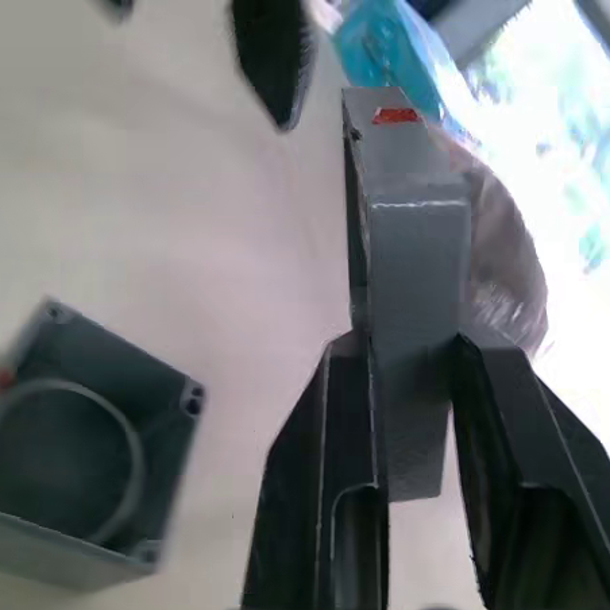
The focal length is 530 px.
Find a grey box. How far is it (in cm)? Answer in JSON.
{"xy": [409, 201], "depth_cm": 7.8}
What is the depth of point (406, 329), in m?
0.087
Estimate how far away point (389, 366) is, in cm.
9.1
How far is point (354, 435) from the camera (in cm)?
6.8
